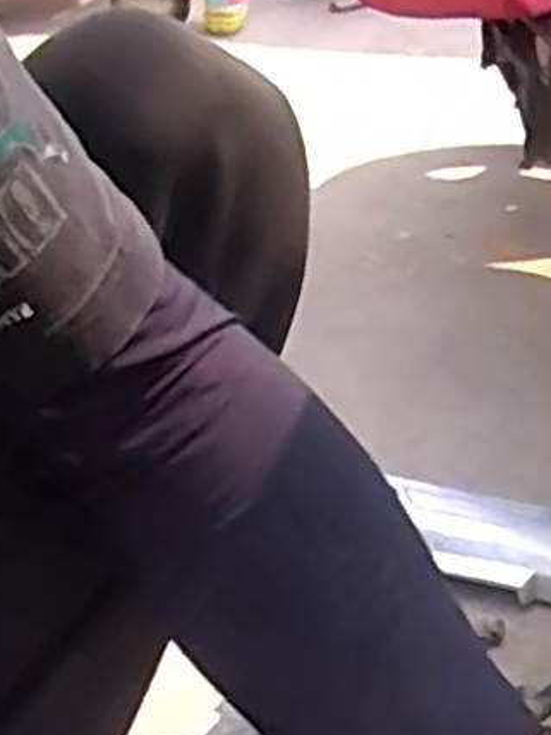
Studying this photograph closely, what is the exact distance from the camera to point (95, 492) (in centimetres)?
36.5

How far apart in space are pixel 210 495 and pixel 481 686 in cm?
10.6

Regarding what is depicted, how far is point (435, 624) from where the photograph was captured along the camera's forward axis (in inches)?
13.75

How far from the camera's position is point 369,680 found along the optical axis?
0.343 meters

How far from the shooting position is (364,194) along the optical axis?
1.428 metres

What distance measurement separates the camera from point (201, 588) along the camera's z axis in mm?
363

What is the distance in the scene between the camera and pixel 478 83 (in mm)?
1941

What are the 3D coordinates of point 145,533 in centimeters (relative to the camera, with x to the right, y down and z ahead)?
(-4.0, 5.2, 36.3)

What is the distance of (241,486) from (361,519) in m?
0.041

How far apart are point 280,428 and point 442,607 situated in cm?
7.8

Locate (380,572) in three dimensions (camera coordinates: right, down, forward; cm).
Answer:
(3.4, 6.5, 35.1)

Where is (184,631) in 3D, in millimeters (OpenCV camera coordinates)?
(-29, 87, 378)

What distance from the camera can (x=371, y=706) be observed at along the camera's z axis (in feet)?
1.127

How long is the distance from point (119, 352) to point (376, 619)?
0.113 m

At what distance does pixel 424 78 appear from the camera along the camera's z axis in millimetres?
2019

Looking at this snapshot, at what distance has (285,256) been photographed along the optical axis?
0.455m
